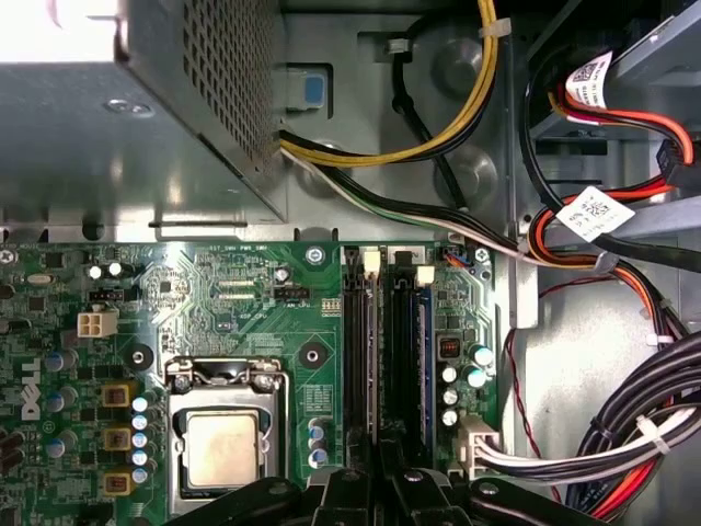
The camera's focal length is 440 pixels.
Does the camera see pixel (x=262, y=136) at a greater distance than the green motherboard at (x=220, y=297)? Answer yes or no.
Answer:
No.
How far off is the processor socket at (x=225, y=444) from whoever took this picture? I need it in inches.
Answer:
7.1in.
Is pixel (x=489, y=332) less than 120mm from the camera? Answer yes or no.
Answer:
No.
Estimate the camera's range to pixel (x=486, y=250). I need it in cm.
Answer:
19.0cm.
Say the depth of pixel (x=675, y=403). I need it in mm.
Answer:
137mm.
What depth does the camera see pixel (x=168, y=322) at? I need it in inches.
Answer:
7.4in.
